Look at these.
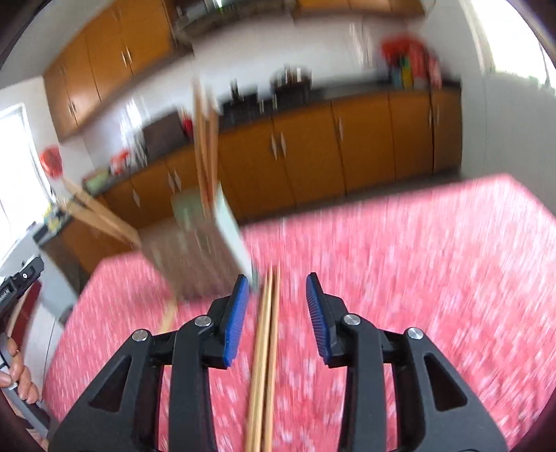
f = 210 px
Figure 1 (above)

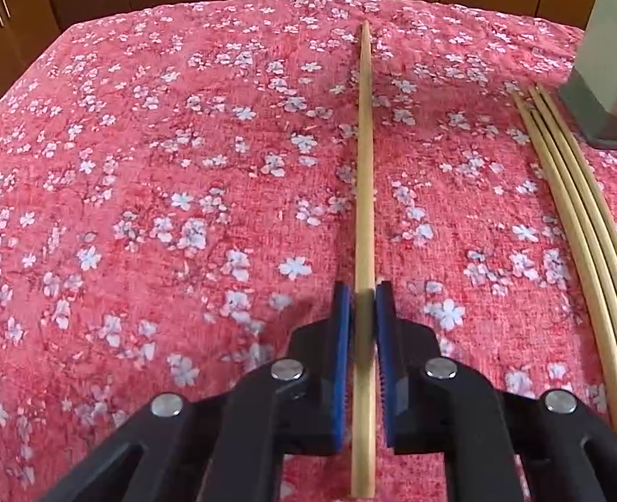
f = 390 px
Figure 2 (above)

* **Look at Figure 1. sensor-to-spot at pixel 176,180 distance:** 5 ft
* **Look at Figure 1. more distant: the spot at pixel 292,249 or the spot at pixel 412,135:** The spot at pixel 412,135
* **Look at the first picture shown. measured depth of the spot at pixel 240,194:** 5 ft
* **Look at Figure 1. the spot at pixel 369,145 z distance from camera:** 4 ft
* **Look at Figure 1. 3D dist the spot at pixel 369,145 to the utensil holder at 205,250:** 5 ft
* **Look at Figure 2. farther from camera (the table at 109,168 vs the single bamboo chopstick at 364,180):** The table
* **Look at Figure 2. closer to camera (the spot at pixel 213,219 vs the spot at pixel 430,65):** The spot at pixel 213,219
